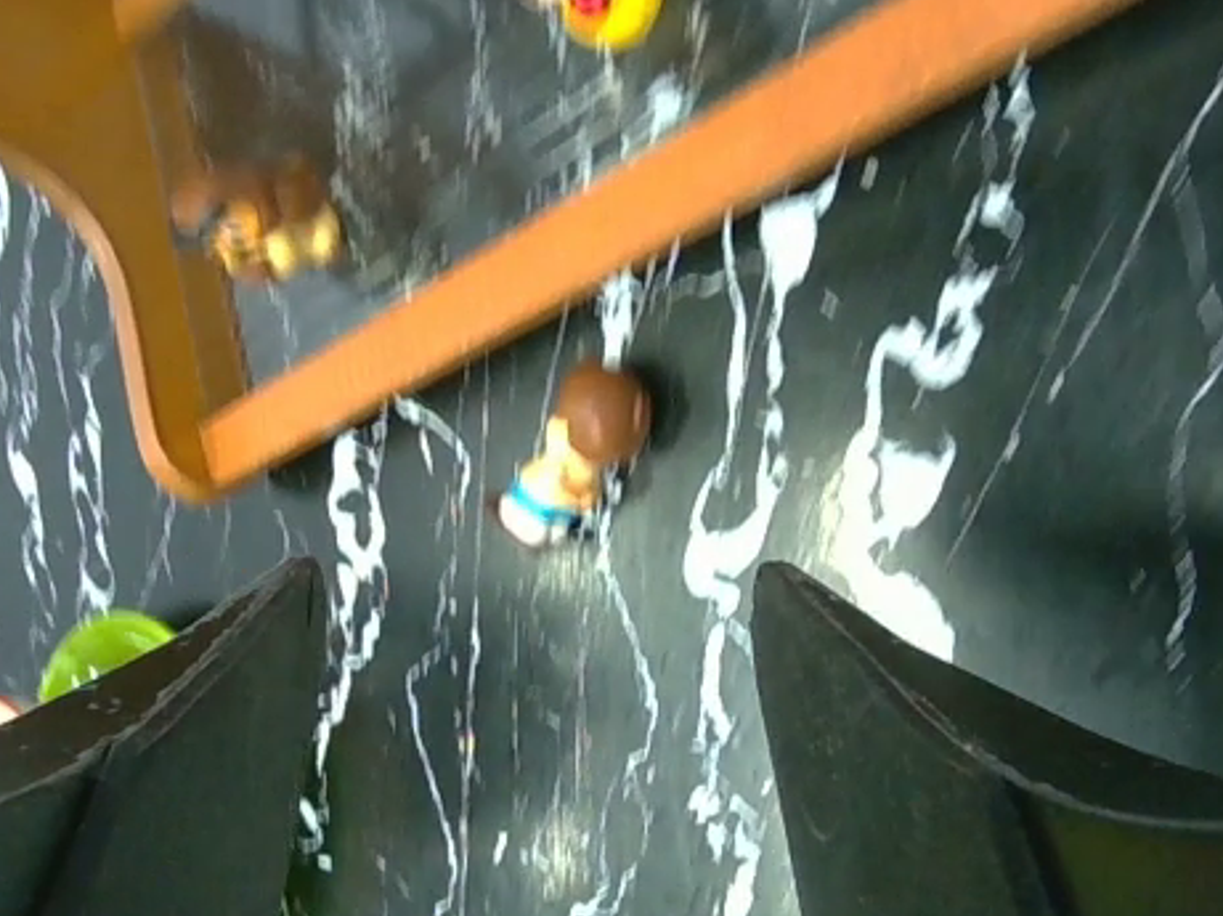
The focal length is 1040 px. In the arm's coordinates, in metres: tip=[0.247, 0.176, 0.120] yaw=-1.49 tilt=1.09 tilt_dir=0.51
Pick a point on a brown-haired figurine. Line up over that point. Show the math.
Brown-haired figurine: at (600, 415)
Where the gripper would land: (836, 561)
Offset right in the image ≈ -0.047 m
Offset up in the image ≈ 0.034 m
Image right, in the arm's axes = (cos(yaw), sin(yaw)) = (cos(-1.49), sin(-1.49)) = (0.081, -0.997)
Image up, in the arm's axes = (-sin(yaw), cos(yaw)) = (0.997, 0.081)
Move = offset right × image right + offset up × image up = -0.047 × (0.081, -0.997) + 0.034 × (0.997, 0.081) = (0.030, 0.050) m
New position = tip + move = (0.247, 0.176) + (0.030, 0.050) = (0.277, 0.226) m
Length of the move = √(0.030² + 0.050²) = 0.058 m
Lined up to begin with (within 0.02 m)? 0.058 ≥ 0.02, so no
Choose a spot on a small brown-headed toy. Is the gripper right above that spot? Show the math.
Small brown-headed toy: at (263, 221)
Where the gripper would land: (836, 561)
Offset right in the image ≈ -0.128 m
Offset up in the image ≈ 0.089 m
Image right, in the arm's axes = (cos(yaw), sin(yaw)) = (cos(-1.49), sin(-1.49)) = (0.081, -0.997)
Image up, in the arm's axes = (-sin(yaw), cos(yaw)) = (0.997, 0.081)
Move = offset right × image right + offset up × image up = -0.128 × (0.081, -0.997) + 0.089 × (0.997, 0.081) = (0.078, 0.135) m
New position = tip + move = (0.247, 0.176) + (0.078, 0.135) = (0.325, 0.311) m
Length of the move = √(0.078² + 0.135²) = 0.156 m
Lined up (within 0.02 m)? 0.156 ≥ 0.02, so no
